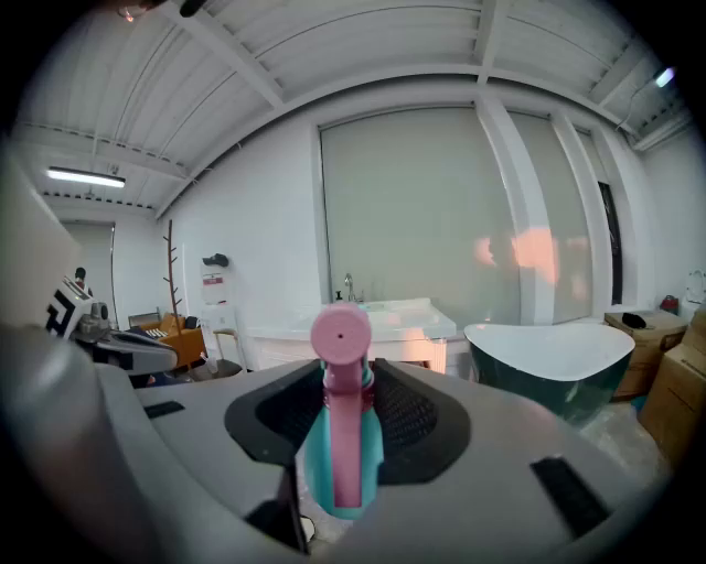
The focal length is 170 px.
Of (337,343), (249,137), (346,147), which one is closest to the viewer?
(337,343)

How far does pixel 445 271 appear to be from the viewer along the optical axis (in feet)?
3.727

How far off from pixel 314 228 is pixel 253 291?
85.2 cm

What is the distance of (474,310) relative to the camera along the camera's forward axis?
1075 millimetres

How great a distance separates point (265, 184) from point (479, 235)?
192.8 cm

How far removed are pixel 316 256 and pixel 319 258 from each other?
0.134 feet

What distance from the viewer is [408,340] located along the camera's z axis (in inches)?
24.67

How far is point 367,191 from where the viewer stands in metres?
1.279

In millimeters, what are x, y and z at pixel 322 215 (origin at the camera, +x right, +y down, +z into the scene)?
(-270, -555, 1376)

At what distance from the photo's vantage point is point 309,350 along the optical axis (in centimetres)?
73.3

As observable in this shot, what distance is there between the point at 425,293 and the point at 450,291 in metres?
0.191

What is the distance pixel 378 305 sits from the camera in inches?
42.95

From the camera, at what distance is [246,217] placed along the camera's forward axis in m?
1.456

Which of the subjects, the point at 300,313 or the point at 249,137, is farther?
the point at 249,137

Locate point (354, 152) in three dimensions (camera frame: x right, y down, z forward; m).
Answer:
(0.007, -1.158, 1.305)

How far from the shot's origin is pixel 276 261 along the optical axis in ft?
4.408

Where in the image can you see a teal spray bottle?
(342, 441)

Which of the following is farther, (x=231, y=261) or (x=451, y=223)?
(x=231, y=261)
